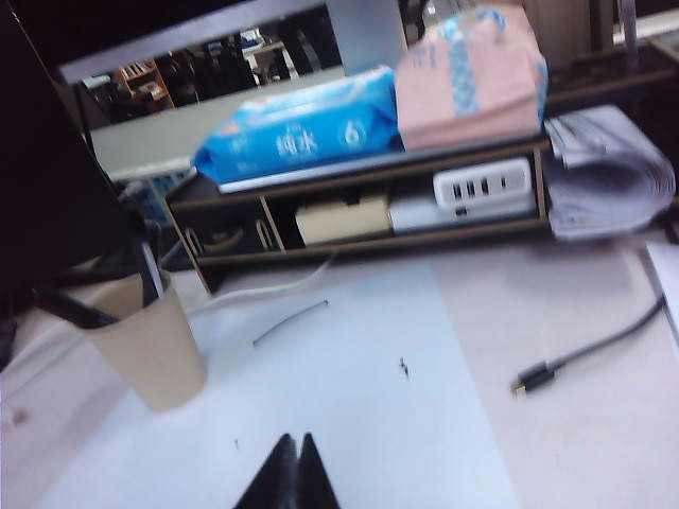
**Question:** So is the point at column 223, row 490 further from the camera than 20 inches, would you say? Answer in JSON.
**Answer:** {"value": false}

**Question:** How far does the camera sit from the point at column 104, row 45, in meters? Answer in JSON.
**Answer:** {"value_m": 0.484}

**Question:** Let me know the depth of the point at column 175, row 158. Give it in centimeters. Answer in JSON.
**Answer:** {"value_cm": 73.4}

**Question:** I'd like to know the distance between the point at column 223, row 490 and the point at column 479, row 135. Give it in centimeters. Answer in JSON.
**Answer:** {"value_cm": 31.2}

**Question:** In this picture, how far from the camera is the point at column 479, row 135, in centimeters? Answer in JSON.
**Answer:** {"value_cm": 37.8}

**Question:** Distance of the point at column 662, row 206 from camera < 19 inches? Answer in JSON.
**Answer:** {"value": true}

